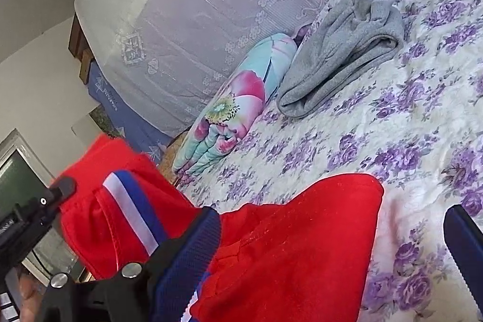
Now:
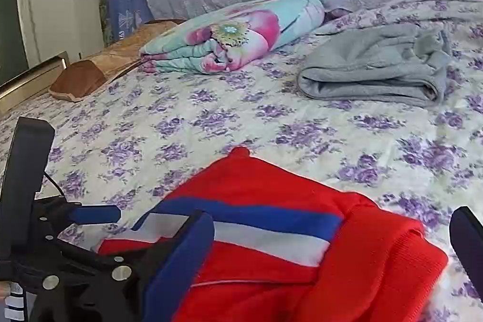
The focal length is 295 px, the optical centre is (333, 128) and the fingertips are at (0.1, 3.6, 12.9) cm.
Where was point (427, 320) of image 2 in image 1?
[424, 270]
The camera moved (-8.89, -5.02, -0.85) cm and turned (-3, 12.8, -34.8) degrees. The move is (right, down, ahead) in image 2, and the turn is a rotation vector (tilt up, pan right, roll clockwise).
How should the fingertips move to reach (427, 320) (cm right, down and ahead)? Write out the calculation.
Same point in image 1: (424, 270)
Lens distortion: too large to triangulate
Estimated depth ≈ 14.9 cm
Right of the camera ≈ 5.9 cm
Down from the camera ≈ 12.0 cm
Offset = (right, down, depth) - fingertips = (5.9, 12.0, 14.9) - (0.1, 3.6, 12.9) = (5.8, 8.4, 2.0) cm
Between the fingers? no
